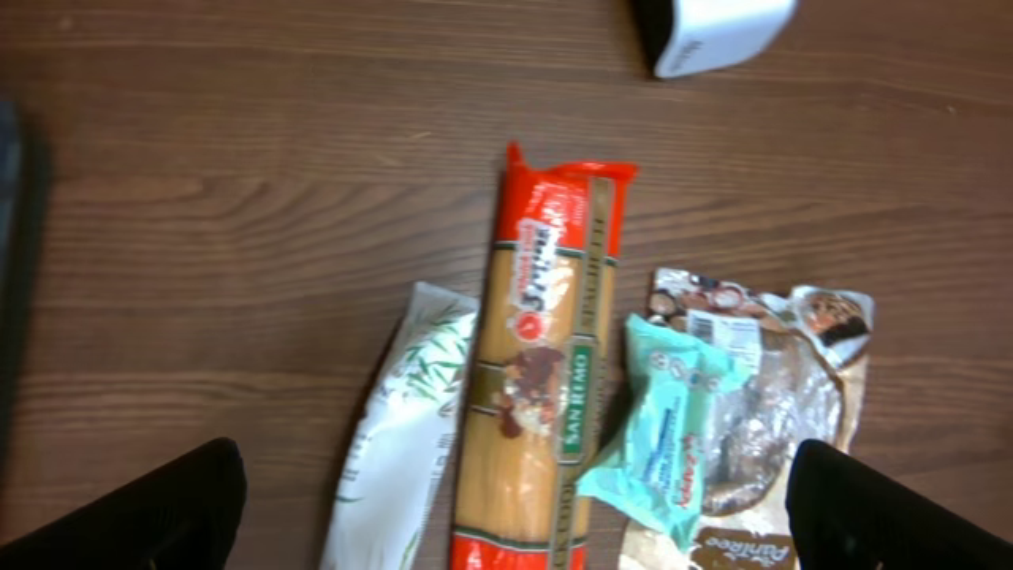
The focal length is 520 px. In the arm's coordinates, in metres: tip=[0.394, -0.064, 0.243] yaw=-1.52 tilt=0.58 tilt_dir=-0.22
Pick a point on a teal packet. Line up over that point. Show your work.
Teal packet: pixel (644, 474)
Going straight down, the gripper lands at: (446, 380)
Gap right in the picture ≈ 0.120 m
Gap up in the picture ≈ -0.057 m
Picture right, in the arm's axes = (cos(yaw), sin(yaw)) = (cos(-1.52), sin(-1.52)) = (0.051, -0.999)
Picture up, in the arm's axes = (-sin(yaw), cos(yaw)) = (0.999, 0.051)
Move = gap right × picture right + gap up × picture up = 0.120 × (0.051, -0.999) + (-0.057) × (0.999, 0.051) = (-0.051, -0.123) m
New position = tip + move = (0.394, -0.064) + (-0.051, -0.123) = (0.343, -0.187) m
Length of the move = √((-0.051)² + (-0.123)²) = 0.133 m
Lined up already (within 0.02 m)? 0.133 ≥ 0.02, so no
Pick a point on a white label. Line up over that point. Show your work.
White label: pixel (730, 333)
Going straight down, the gripper lands at: (446, 380)
Gap right in the picture ≈ 0.195 m
Gap up in the picture ≈ 0.028 m
Picture right, in the arm's axes = (cos(yaw), sin(yaw)) = (cos(-1.52), sin(-1.52)) = (0.051, -0.999)
Picture up, in the arm's axes = (-sin(yaw), cos(yaw)) = (0.999, 0.051)
Move = gap right × picture right + gap up × picture up = 0.195 × (0.051, -0.999) + 0.028 × (0.999, 0.051) = (0.038, -0.193) m
New position = tip + move = (0.394, -0.064) + (0.038, -0.193) = (0.432, -0.257) m
Length of the move = √(0.038² + (-0.193)²) = 0.197 m
Lined up already (within 0.02 m)? 0.197 ≥ 0.02, so no
